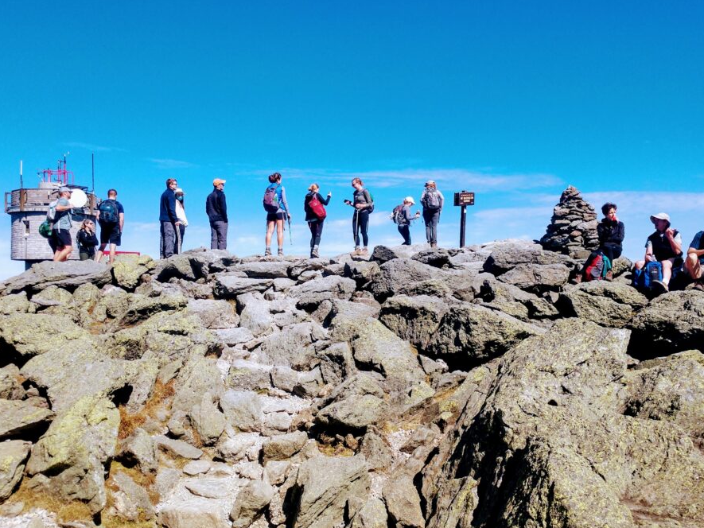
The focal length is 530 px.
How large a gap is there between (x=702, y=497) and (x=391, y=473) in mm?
6235

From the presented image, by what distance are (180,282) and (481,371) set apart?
44.2ft

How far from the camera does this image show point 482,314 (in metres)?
15.3

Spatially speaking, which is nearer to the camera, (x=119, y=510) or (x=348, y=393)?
(x=119, y=510)

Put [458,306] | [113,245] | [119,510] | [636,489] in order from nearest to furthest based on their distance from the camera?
1. [636,489]
2. [119,510]
3. [458,306]
4. [113,245]

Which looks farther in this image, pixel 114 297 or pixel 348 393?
pixel 114 297

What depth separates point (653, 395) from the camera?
11044mm

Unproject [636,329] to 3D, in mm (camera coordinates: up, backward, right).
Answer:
(-1855, -14559, 8033)

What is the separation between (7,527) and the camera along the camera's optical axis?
33.2 ft

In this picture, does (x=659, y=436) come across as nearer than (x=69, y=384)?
Yes

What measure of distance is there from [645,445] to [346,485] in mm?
5879

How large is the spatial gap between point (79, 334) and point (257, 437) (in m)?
6.54

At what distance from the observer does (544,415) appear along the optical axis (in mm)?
9652

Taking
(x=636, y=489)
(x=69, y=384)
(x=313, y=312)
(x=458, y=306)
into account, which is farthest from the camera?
(x=313, y=312)

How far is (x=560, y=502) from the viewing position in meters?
6.86

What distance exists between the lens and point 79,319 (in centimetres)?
1882

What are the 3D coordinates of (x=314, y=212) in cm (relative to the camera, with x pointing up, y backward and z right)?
(239, -2479, -174)

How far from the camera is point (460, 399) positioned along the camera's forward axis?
1324 cm

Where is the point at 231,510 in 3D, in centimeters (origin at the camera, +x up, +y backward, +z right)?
(-545, -1156, -267)

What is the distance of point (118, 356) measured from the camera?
16306 millimetres

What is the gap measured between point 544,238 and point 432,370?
17.1 meters

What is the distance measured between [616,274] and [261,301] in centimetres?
1444

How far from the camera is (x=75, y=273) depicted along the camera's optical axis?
2121 centimetres
